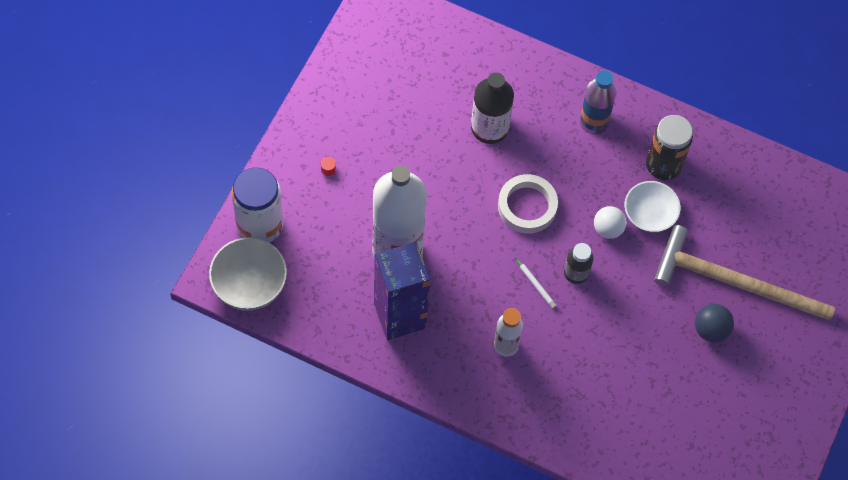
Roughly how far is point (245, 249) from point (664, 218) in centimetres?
74.2

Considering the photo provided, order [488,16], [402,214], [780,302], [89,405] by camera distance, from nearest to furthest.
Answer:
[402,214] < [780,302] < [89,405] < [488,16]

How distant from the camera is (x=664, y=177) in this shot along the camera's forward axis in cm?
324.8

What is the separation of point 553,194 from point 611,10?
1386mm

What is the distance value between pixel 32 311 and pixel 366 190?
120.9 cm

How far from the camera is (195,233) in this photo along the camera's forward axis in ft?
13.831

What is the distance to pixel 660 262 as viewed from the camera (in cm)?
318.2

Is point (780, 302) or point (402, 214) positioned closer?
point (402, 214)

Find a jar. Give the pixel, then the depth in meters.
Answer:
[257,204], 3.055 meters

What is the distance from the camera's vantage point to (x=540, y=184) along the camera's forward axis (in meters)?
3.227

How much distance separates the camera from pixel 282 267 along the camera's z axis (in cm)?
313.0

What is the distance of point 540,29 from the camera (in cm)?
446.8

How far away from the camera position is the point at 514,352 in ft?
10.208

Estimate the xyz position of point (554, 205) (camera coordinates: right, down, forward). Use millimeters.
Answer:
(230, -61, 3211)

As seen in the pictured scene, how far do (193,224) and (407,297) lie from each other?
4.452ft

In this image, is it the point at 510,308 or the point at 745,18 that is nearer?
the point at 510,308

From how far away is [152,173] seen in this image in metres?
4.276

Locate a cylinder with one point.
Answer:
(328, 166)

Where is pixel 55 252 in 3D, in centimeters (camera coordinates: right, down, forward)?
(-84.7, 2.9, 418.6)
